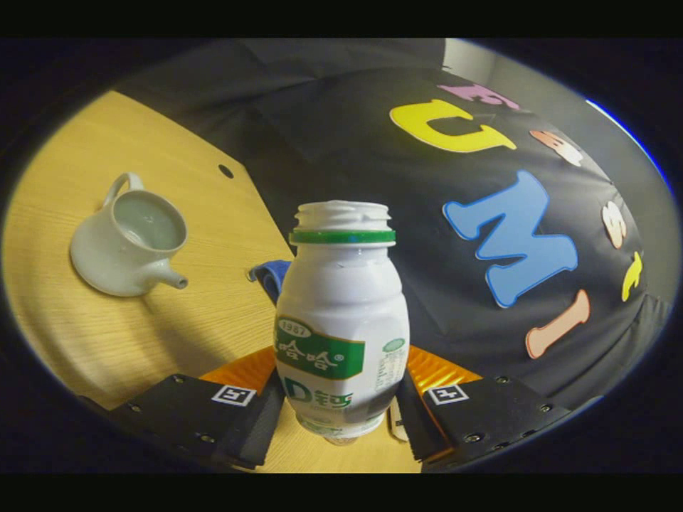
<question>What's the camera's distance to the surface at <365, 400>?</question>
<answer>8.0 cm</answer>
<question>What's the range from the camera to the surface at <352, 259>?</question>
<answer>8.0 cm</answer>
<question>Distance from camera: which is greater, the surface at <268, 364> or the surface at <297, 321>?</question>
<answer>the surface at <268, 364></answer>
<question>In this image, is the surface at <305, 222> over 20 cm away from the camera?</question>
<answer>no</answer>
